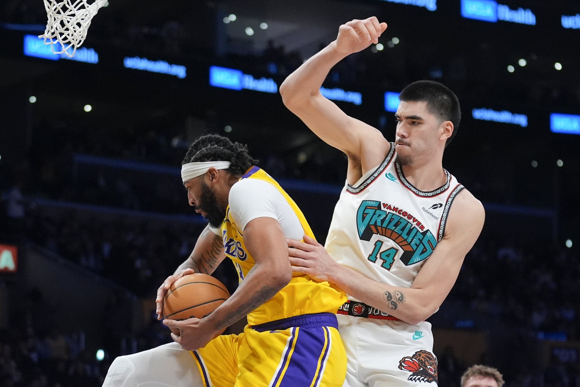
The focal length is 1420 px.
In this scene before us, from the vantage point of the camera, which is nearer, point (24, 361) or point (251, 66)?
point (24, 361)

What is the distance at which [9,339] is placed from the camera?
74.4 ft

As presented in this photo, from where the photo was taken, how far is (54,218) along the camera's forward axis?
31169mm

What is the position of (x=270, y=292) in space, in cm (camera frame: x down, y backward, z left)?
(46, -659, 9)

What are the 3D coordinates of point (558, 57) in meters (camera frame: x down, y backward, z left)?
(-4.73, -49.20, -9.31)

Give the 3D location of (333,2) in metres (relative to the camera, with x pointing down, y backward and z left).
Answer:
(-5.93, -43.98, -1.35)

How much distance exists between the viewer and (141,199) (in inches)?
1404

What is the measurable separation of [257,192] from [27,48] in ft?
85.7

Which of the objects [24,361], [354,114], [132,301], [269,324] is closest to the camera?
[269,324]

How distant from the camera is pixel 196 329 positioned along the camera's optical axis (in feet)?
22.8

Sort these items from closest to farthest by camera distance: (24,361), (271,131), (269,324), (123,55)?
(269,324)
(24,361)
(123,55)
(271,131)

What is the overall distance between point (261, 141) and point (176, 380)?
1694 inches

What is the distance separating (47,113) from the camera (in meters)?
45.6

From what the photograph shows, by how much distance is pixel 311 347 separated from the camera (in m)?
6.87

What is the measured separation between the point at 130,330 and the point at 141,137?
17.4 metres

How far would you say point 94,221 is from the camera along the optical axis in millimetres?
31864

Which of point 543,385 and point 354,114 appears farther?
point 354,114

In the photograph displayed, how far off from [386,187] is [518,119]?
3533 cm

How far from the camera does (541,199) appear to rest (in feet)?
165

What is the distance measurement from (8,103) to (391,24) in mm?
13563

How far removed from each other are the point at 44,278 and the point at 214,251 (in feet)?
68.7

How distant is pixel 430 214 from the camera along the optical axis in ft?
26.3

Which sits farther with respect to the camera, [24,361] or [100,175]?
[100,175]
